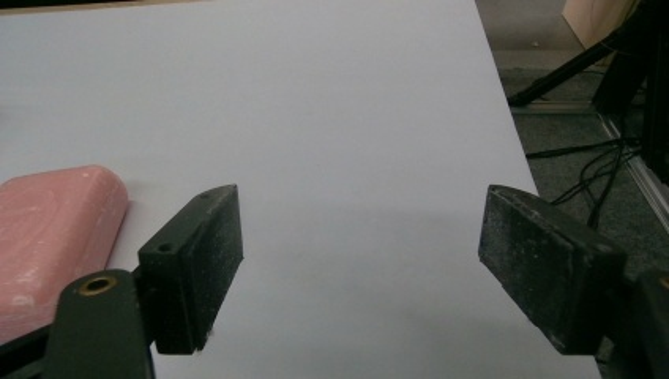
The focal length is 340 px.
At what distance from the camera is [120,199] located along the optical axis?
17.1 cm

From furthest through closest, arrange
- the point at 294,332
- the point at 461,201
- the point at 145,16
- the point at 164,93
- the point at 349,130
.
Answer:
the point at 145,16 → the point at 164,93 → the point at 349,130 → the point at 461,201 → the point at 294,332

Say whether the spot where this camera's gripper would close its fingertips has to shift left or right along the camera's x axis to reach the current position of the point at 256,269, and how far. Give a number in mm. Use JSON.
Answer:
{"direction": "left", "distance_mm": 42}

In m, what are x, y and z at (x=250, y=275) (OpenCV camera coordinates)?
(-0.035, 0.036, 0.145)

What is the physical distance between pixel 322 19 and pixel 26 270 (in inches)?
11.81

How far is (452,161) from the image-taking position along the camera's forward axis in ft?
0.580

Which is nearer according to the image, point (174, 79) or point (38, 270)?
point (38, 270)

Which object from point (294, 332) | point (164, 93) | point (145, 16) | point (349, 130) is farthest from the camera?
point (145, 16)

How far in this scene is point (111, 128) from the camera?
239 millimetres

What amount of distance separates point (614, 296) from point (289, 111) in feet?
0.637

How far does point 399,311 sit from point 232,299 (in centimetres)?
6.6

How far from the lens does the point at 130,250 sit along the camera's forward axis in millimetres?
161

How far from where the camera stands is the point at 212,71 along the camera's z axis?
28.0 centimetres

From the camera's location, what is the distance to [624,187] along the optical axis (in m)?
0.992

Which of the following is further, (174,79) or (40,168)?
(174,79)

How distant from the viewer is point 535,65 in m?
1.374

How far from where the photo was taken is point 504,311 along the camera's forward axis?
0.405 feet

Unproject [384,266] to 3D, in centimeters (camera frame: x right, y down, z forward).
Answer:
(2.1, 3.2, 14.1)

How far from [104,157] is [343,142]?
0.152m

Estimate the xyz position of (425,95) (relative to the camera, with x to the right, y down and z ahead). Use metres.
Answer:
(0.059, -0.060, 0.221)

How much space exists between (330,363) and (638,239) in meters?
1.100

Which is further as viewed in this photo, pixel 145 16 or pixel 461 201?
pixel 145 16

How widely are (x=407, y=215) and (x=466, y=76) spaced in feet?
0.417

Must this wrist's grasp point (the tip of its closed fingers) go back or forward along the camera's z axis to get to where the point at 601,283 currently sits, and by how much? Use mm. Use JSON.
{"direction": "back", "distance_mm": 48}

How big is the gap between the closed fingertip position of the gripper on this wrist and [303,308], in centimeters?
4.9

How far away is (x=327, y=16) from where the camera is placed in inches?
13.24

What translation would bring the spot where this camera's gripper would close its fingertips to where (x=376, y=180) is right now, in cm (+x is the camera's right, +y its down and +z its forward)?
(1.3, -1.1, 6.1)
